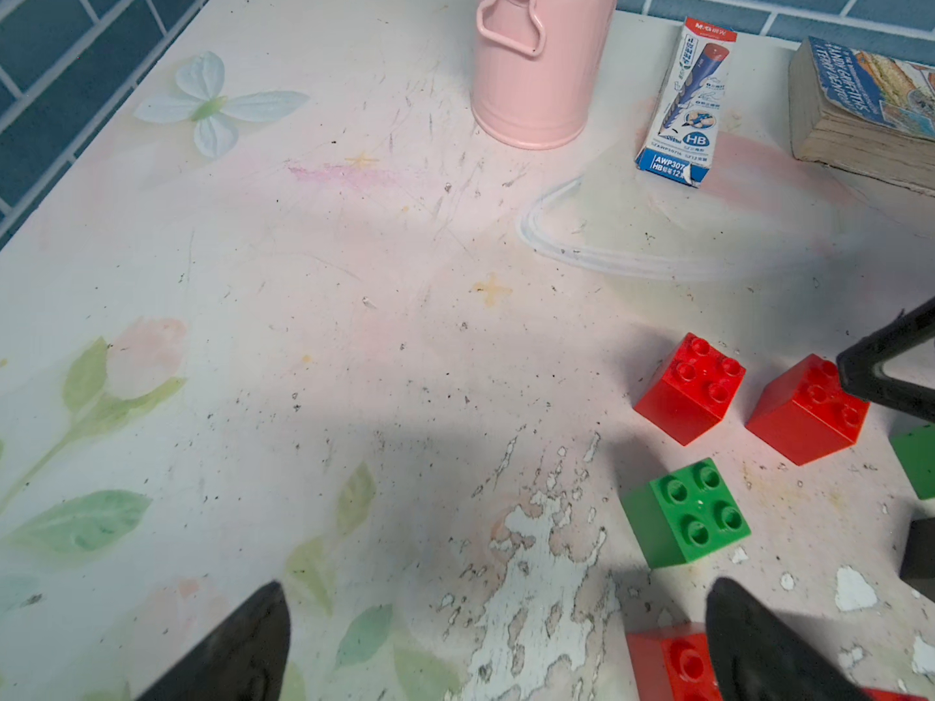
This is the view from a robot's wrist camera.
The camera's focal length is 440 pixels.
Counting pixel rows from the top of the image, which of the green square or the red brick at (670, 663) has the higher row index?
the red brick
Using clock directions with 12 straight ahead, is the red brick at (670, 663) nearer 3 o'clock or 9 o'clock for someone behind the camera facing the same way?
3 o'clock
Would the green square appear on the right or left if this photo were shown mirrored?
left
In photo terms, if a rope tied to the green square is pulled rightwards, does the green square move toward the centre or away from the centre?
away from the centre
